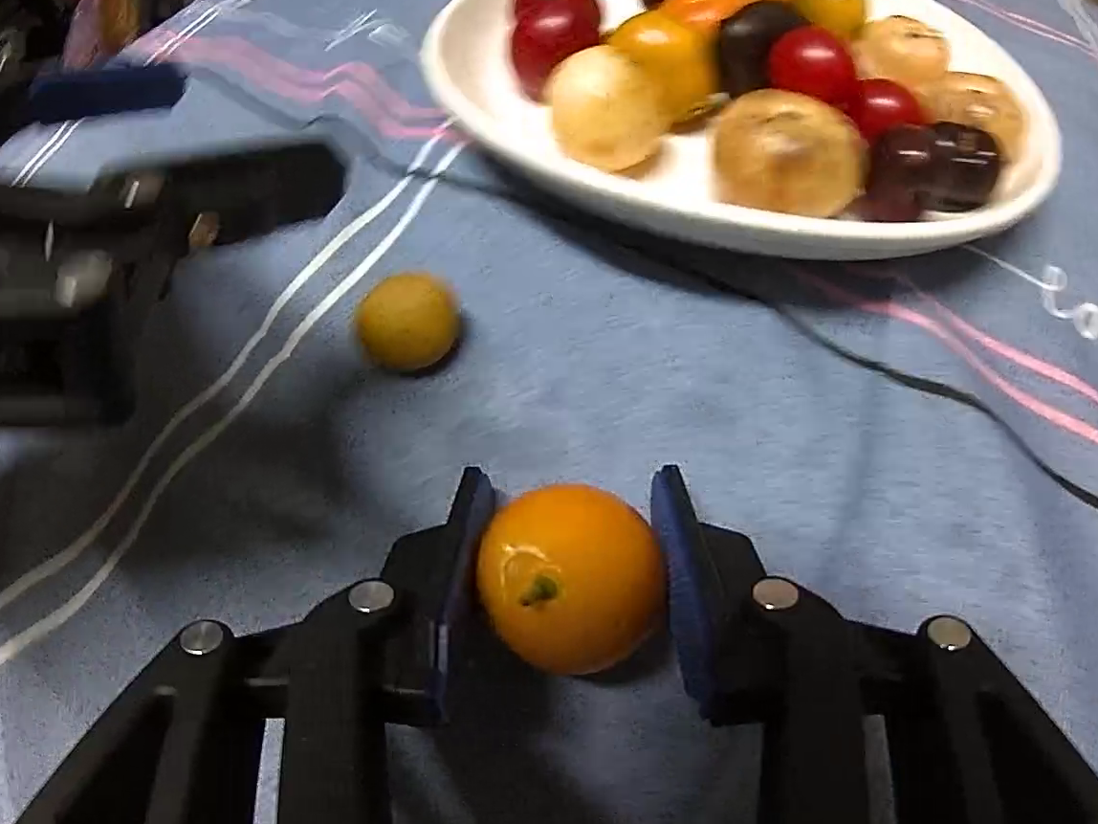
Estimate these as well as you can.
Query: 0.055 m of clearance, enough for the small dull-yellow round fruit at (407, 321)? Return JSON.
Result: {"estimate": true}
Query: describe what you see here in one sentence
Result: a black gripper holds a round orange fruit over a blue cloth with white and pink lines, with a smaller yellowish fruit, another black mechanical arm and a white dish of colorful fruit nearby.
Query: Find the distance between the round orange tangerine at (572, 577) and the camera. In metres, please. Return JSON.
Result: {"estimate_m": 0.085}
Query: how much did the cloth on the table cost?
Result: i can't tell what the cloth cost from a photo.
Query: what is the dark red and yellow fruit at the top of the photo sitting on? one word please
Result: plate
